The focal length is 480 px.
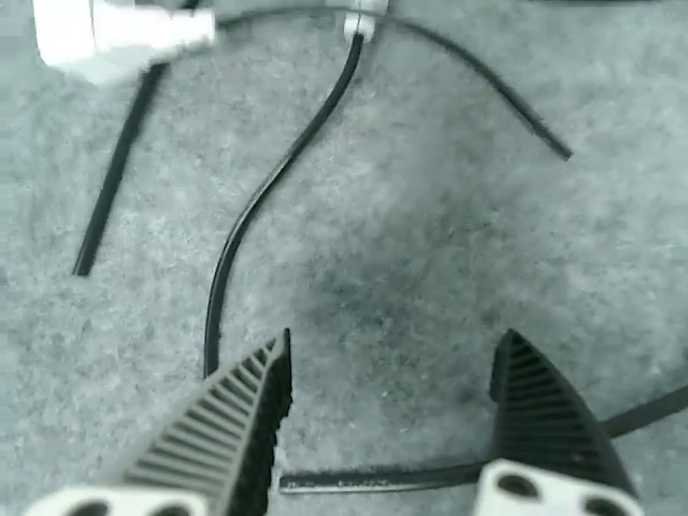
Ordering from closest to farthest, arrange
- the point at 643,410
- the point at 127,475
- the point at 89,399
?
the point at 127,475, the point at 643,410, the point at 89,399

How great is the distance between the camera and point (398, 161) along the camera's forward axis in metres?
0.17

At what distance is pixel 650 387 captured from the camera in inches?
5.76

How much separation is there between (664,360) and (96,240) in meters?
0.19

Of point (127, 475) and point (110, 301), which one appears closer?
point (127, 475)

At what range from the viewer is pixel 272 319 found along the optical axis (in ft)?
0.54

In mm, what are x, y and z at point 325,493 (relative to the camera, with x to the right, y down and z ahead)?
(-5, 74, 153)

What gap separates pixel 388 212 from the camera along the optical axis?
6.51 inches

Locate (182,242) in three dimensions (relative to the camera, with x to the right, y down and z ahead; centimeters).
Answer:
(-5.7, -0.6, 17.3)

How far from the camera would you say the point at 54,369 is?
17.2 centimetres

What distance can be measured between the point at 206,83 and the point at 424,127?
0.271 feet

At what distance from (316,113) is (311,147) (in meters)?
0.01

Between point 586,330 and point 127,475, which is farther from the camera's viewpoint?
point 586,330

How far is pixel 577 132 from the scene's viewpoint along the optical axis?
0.530 ft

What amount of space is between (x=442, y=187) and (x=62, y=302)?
0.463 ft

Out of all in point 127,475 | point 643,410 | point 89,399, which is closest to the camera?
point 127,475

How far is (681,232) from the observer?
0.15m

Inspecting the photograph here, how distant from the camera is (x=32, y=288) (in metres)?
0.18

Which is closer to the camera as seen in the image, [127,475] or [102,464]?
[127,475]

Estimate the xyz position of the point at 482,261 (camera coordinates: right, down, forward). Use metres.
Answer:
(0.046, 0.001, 0.159)

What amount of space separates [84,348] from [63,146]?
7.7 centimetres

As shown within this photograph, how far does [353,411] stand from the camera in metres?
0.16

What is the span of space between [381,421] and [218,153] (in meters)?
0.11
